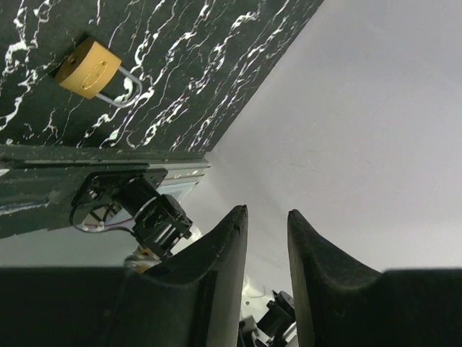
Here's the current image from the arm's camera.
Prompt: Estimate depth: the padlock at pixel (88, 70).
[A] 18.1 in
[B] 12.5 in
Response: B

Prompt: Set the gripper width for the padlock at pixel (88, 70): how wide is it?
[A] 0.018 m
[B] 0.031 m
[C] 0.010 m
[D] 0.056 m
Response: D

